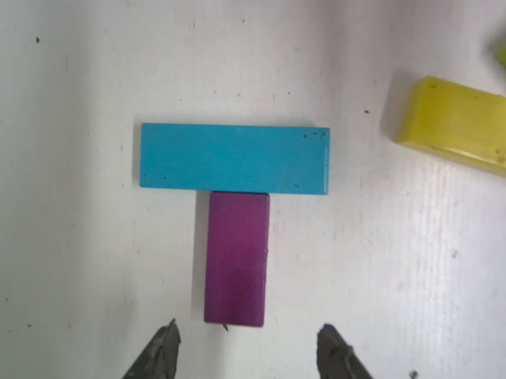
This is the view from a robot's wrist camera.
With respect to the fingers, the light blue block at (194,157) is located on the left.
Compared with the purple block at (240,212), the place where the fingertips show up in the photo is lower.
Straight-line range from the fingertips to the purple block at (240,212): 5.3 cm.
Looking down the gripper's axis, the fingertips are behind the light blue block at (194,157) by 6.3 cm.
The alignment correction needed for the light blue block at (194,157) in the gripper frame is 2.5 cm to the left and 3.5 cm up.
